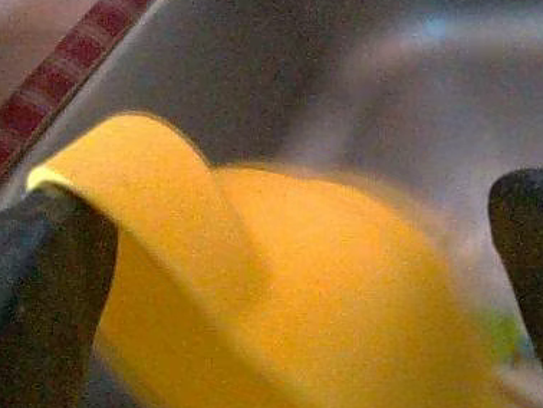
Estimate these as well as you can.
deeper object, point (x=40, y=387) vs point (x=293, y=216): point (x=293, y=216)
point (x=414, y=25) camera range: 35.0 cm
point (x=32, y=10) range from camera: 27.7 cm
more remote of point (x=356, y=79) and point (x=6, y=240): point (x=356, y=79)
